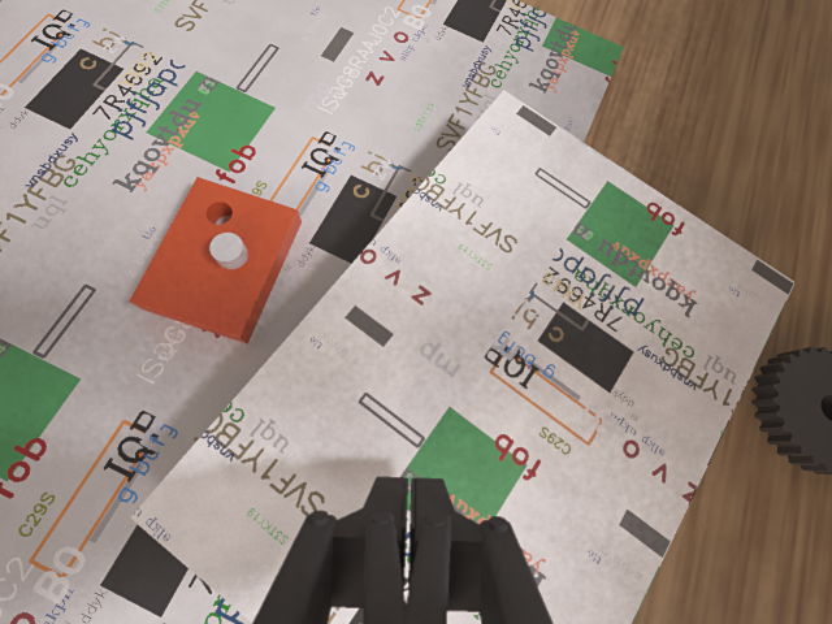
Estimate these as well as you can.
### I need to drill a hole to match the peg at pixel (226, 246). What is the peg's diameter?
0.013 m

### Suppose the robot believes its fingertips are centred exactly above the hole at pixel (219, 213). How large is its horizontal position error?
0.144 m

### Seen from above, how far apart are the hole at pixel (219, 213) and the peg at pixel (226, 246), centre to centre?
0.022 m

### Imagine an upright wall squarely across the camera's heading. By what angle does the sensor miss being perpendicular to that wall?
17 degrees

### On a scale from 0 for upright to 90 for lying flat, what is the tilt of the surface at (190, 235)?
90 degrees

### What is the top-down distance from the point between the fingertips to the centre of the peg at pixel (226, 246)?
0.123 m

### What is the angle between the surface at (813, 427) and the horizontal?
0 degrees

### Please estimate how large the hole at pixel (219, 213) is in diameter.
0.011 m

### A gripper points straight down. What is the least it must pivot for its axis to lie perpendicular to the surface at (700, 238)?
0 degrees

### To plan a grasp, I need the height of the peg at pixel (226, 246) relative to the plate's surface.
0.008 m

